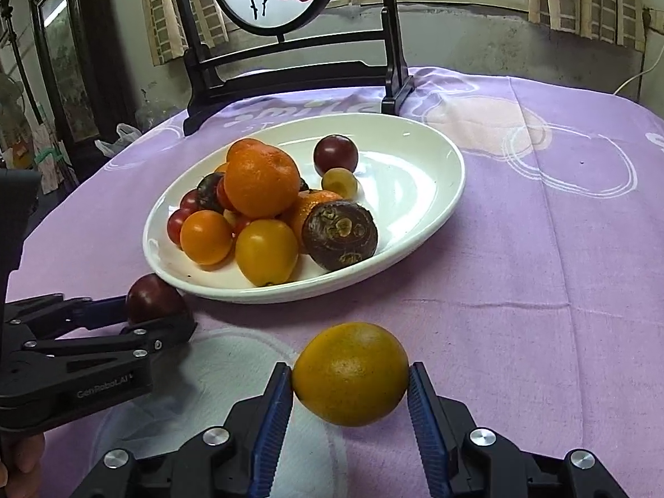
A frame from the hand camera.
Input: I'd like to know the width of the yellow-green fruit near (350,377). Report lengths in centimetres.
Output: about 3.6 cm
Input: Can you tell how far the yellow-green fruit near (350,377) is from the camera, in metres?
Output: about 0.107 m
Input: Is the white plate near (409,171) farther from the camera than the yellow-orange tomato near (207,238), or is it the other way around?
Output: the white plate
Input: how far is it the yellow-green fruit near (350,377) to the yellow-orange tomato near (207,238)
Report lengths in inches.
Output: about 6.0 in
